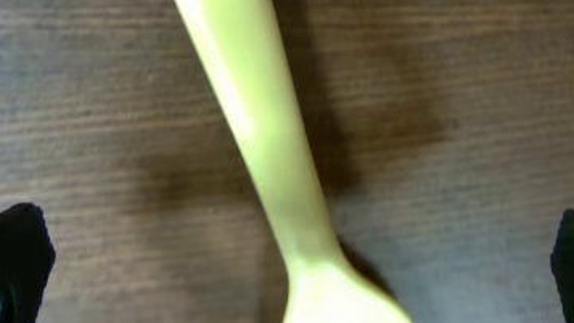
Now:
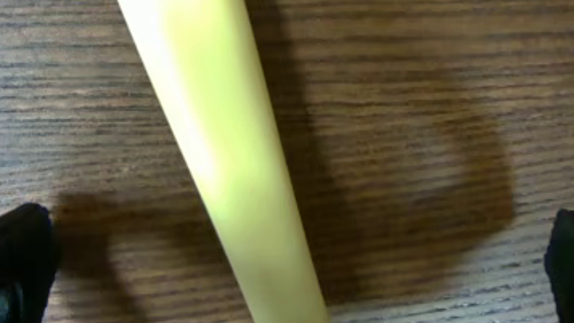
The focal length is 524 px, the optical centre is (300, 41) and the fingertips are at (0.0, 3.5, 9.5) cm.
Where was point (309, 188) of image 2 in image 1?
[309, 98]
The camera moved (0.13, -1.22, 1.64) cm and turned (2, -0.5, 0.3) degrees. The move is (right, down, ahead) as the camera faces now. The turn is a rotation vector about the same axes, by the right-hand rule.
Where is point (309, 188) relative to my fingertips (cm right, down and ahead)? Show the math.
Match in image 1: (309, 98)
Lens distortion: small
Without the rotation = (309, 98) rotated by (-2, 0.5, -0.3) degrees = (314, 117)
Parallax in y = 117 - 188 = -71 px
Pixels from centre = 117 - 41 = 76 px
Depth = (focal length * move down - pixels from centre * move ahead) / parallax = (524 * (-1.22) - 76 * 1.64) / (-71) = (-639.28 - 124.64) / (-71) = -763.92 / (-71) = 10.8 cm
Right of the camera = (x - centre x) * depth / focal length = (309 - 300) * 10.8 / 524 = 0.2 cm
Down from the camera = (y - centre y) * depth / focal length = (188 - 41) * 10.8 / 524 = 3.0 cm
From the fingertips = (right, down, depth) - fingertips = (0.2, 3.0, 10.8) - (0.0, 3.5, 9.5) = (0.2, -0.5, 1.3) cm
Between the fingers? maybe
